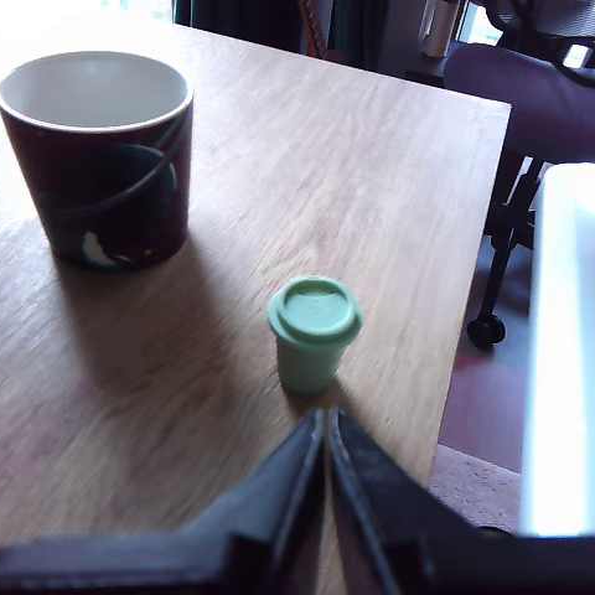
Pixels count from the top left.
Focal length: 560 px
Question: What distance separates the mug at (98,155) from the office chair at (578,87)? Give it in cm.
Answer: 126.2 centimetres

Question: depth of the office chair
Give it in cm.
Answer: 121.4 centimetres

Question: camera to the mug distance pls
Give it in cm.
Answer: 22.7 centimetres

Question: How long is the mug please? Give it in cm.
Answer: 10.5 centimetres

